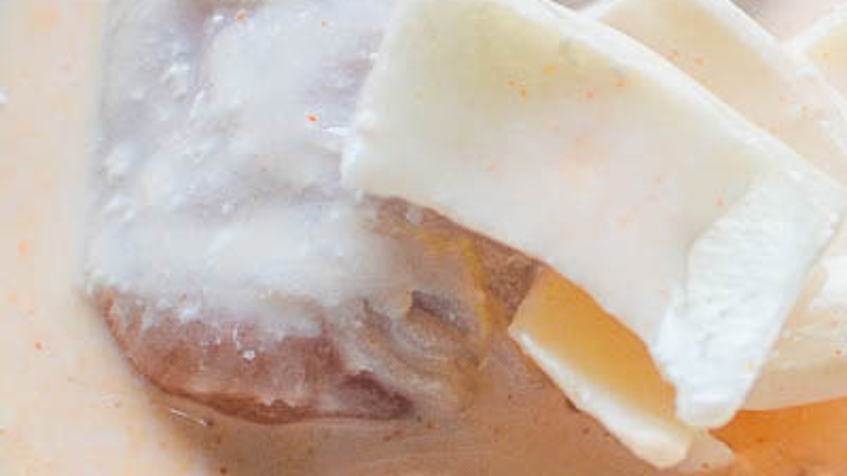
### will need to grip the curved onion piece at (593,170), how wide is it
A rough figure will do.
2 centimeters.

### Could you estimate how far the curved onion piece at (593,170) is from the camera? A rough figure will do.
29 centimeters.

